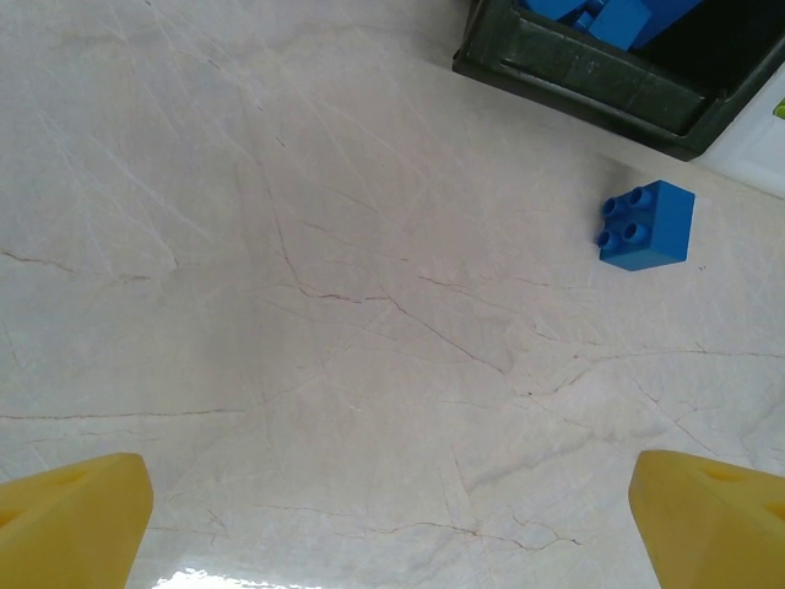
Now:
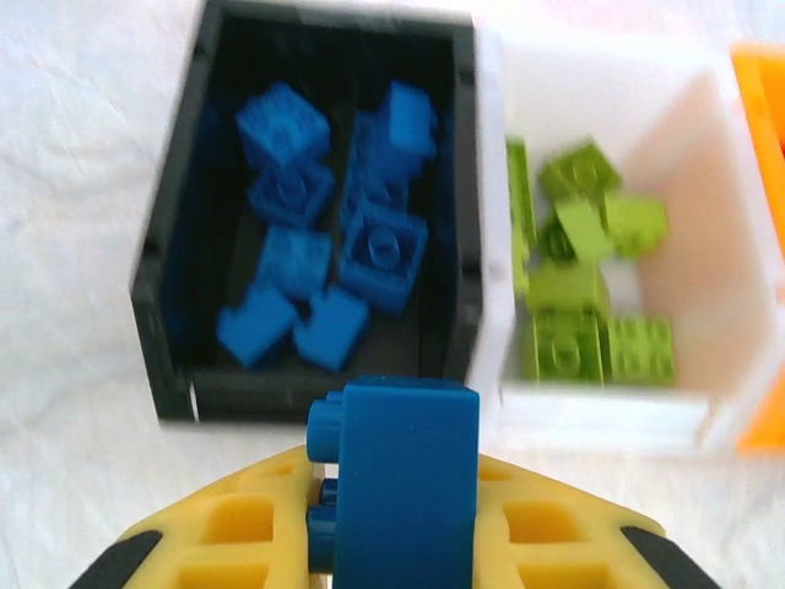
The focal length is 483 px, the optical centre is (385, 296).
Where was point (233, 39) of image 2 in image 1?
out of view
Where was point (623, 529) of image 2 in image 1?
on the gripper
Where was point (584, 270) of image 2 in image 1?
out of view
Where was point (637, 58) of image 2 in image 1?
out of view
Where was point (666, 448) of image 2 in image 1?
out of view
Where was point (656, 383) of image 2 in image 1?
out of view
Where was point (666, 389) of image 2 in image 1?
out of view
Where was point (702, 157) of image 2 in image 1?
out of view
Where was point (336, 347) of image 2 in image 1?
[623, 40]
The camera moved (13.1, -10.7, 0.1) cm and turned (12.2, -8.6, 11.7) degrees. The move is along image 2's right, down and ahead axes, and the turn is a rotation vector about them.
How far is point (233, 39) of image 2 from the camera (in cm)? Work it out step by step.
Match in image 1: out of view, so can't triangulate
Depth: about 21.4 cm
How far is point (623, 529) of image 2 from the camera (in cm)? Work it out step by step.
Match in image 1: it moves with the camera, so can't triangulate
Depth: about 6.2 cm
